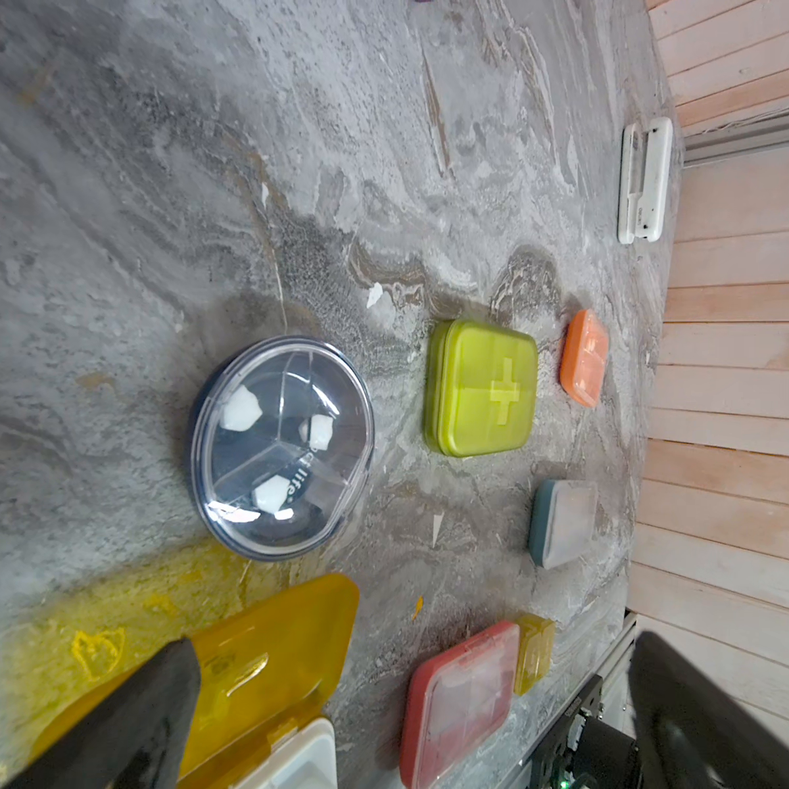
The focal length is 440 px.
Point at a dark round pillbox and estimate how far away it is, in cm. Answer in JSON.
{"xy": [282, 448], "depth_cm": 16.1}
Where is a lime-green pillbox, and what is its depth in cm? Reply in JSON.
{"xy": [480, 386], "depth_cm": 23.9}
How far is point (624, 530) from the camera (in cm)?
62.0
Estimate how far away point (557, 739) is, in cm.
45.4
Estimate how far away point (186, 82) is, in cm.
13.4
